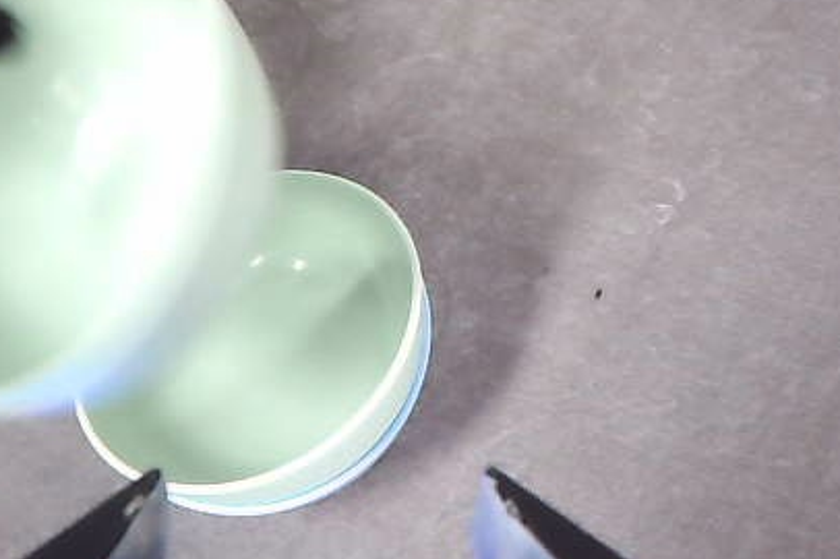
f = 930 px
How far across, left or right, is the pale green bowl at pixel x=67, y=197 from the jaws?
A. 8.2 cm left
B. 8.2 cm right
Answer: A.
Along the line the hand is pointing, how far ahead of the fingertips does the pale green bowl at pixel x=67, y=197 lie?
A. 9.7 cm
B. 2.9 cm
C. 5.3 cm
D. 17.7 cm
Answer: D.
